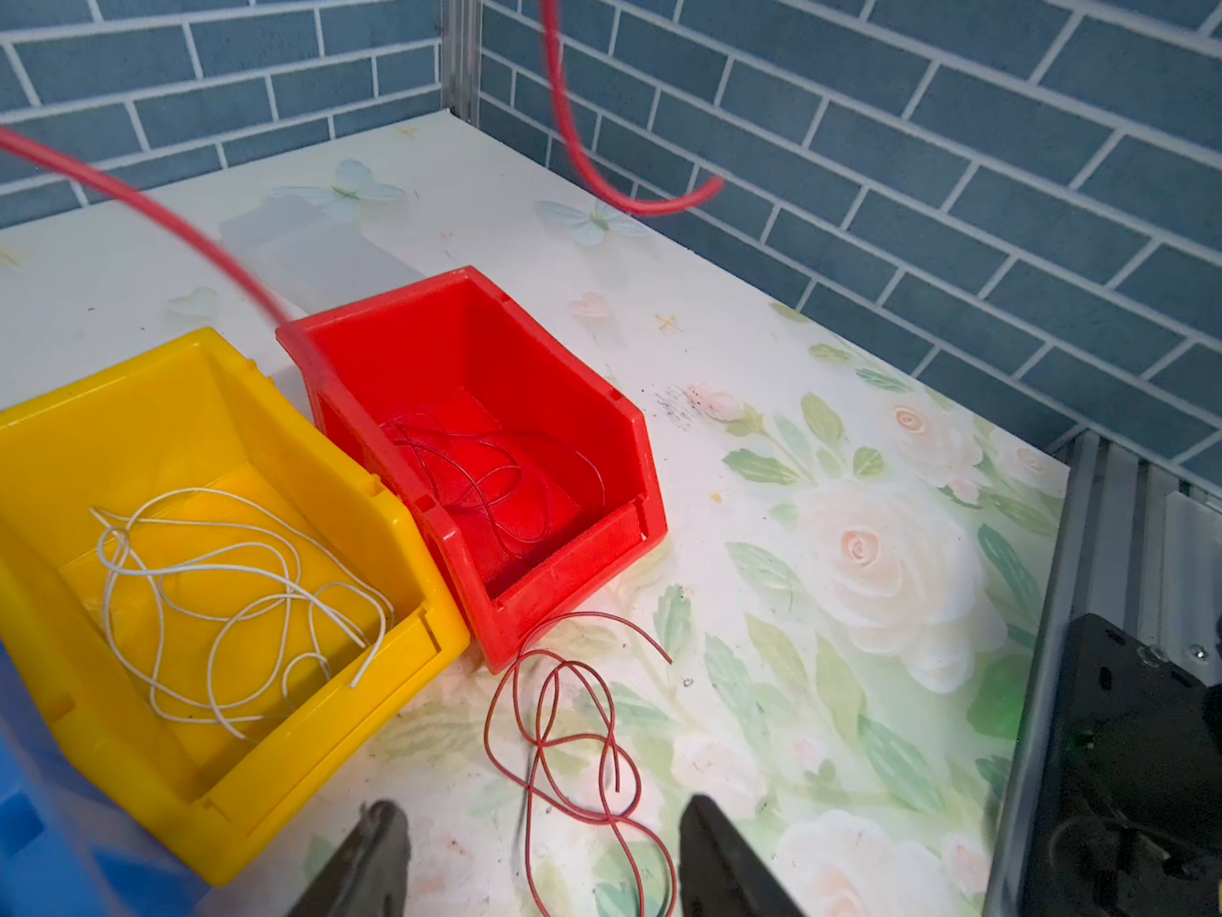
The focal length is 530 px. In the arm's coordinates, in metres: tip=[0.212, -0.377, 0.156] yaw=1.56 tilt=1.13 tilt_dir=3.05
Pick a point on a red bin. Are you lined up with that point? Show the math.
Red bin: pixel (627, 458)
Spot straight below the gripper: (480, 881)
Offset right in the picture ≈ 0.056 m
Offset up in the picture ≈ 0.161 m
Picture right, in the arm's axes = (cos(yaw), sin(yaw)) = (cos(1.56), sin(1.56)) = (0.011, 1.000)
Picture up, in the arm's axes = (-sin(yaw), cos(yaw)) = (-1.000, 0.011)
Move = offset right · picture right + offset up · picture up = 0.056 · (0.011, 1.000) + 0.161 · (-1.000, 0.011) = (-0.160, 0.058) m
Goal = tip + move = (0.212, -0.377) + (-0.160, 0.058) = (0.052, -0.319) m
Length of the move = √((-0.160)² + 0.058²) = 0.170 m
Lined up (within 0.02 m)? 0.170 ≥ 0.02, so no
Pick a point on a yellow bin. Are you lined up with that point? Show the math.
Yellow bin: pixel (328, 482)
Spot straight below the gripper: (480, 881)
Offset right in the picture ≈ -0.077 m
Offset up in the picture ≈ 0.124 m
Picture right, in the arm's axes = (cos(yaw), sin(yaw)) = (cos(1.56), sin(1.56)) = (0.011, 1.000)
Picture up, in the arm's axes = (-sin(yaw), cos(yaw)) = (-1.000, 0.011)
Move = offset right · picture right + offset up · picture up = -0.077 · (0.011, 1.000) + 0.124 · (-1.000, 0.011) = (-0.125, -0.076) m
Goal = tip + move = (0.212, -0.377) + (-0.125, -0.076) = (0.087, -0.453) m
Length of the move = √((-0.125)² + (-0.076)²) = 0.146 m
Lined up (within 0.02 m)? 0.146 ≥ 0.02, so no
